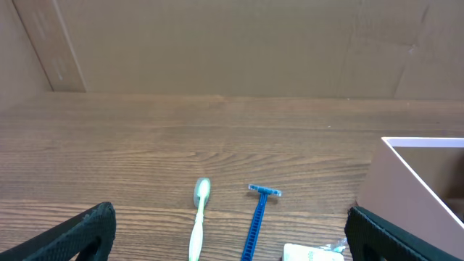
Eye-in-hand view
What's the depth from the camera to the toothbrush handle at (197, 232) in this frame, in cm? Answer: Approximately 25.8 centimetres.
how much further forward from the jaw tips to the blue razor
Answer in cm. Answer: Approximately 17.2 centimetres.
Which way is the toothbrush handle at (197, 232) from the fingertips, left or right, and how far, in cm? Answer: Left 3.8 centimetres.
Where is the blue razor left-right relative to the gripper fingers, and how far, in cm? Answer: Right 4.4 centimetres.
